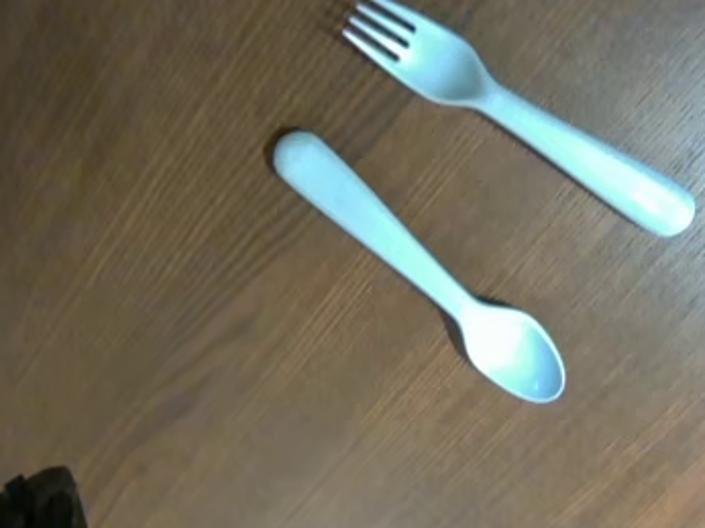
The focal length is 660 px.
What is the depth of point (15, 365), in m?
0.30
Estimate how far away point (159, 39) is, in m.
0.25
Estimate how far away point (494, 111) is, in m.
0.26
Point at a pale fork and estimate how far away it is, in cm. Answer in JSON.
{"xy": [428, 58], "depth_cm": 25.1}
